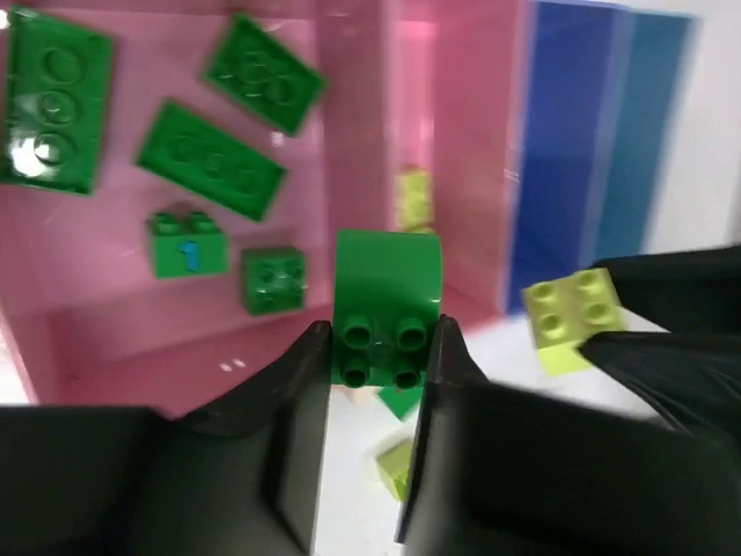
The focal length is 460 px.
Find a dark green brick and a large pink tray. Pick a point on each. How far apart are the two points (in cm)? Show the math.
Dark green brick: at (386, 307), depth: about 13.4 cm
Large pink tray: at (104, 313), depth: about 21.9 cm
Difference across the image: about 13.4 cm
Depth difference = 21.9 - 13.4 = 8.5 cm
Distance = sqrt(difference across the image^2 + depth difference^2) = sqrt(13.4^2 + 8.5^2) = 15.9 cm
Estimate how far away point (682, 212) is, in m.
0.483
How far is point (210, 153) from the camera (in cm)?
20.8
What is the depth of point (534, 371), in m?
0.432
